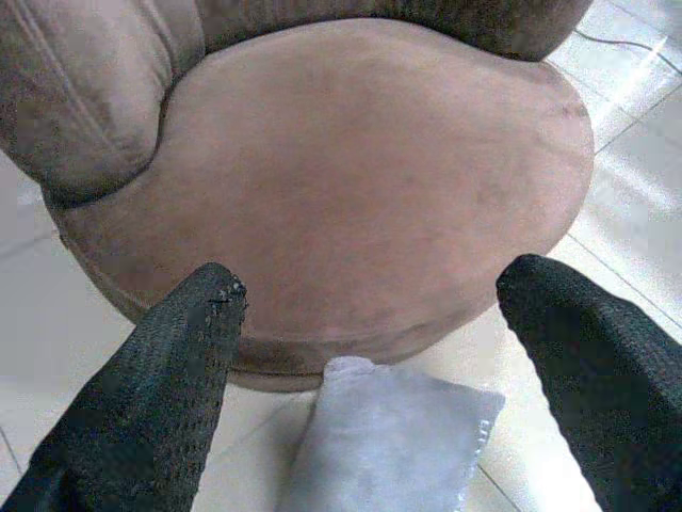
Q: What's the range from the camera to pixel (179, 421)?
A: 6.8 centimetres from the camera.
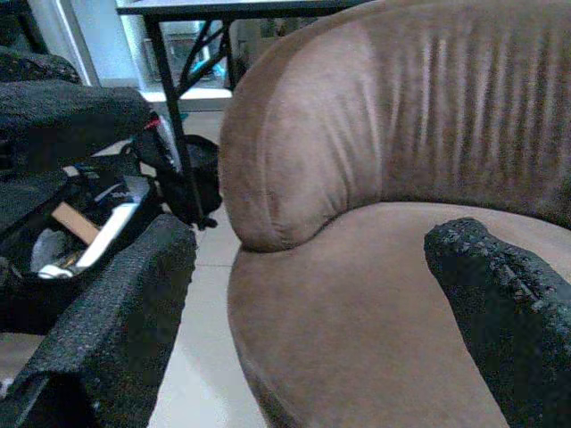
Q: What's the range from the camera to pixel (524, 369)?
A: 6.9 centimetres from the camera.
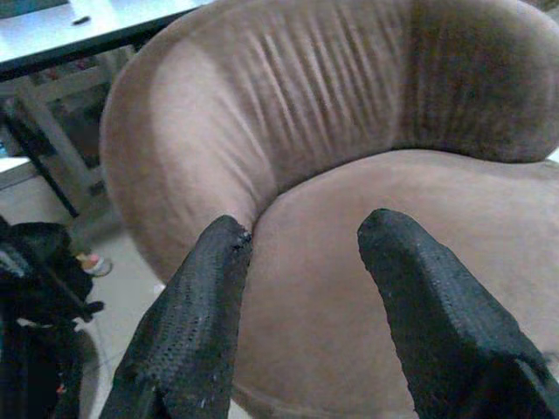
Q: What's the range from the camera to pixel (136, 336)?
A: 6.2 centimetres from the camera.
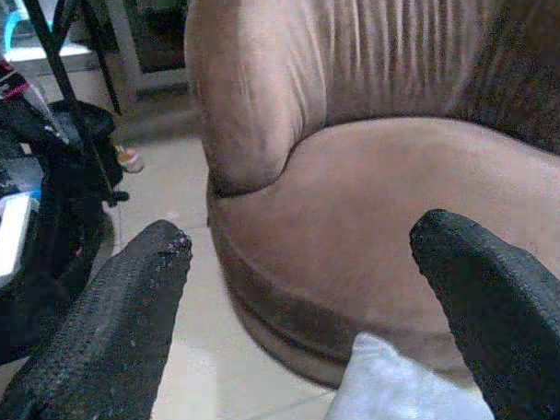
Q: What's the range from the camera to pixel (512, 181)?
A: 67.3 centimetres from the camera.
